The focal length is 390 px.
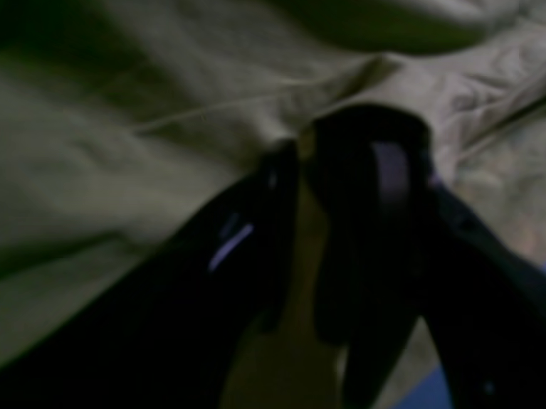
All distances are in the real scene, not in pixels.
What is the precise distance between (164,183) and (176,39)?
0.048m

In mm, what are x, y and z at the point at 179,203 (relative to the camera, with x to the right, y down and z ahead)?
(-27, 0, 124)

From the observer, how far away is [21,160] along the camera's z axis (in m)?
0.125

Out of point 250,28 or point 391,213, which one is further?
point 250,28

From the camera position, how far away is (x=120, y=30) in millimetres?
129

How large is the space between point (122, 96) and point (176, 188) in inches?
1.35

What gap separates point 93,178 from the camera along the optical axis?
12.6 cm

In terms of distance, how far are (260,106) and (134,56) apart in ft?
0.134

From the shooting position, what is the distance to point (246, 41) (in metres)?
0.137

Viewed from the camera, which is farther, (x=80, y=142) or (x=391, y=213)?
(x=80, y=142)

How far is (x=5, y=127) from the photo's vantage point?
0.127 m

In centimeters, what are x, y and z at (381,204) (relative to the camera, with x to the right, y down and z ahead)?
(2.6, 0.0, 8.8)

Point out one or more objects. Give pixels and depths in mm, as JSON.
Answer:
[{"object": "t-shirt", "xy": [95, 117], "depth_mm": 131}]

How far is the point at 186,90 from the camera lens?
13.0cm

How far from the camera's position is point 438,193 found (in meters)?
0.085

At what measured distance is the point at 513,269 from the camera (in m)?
0.062
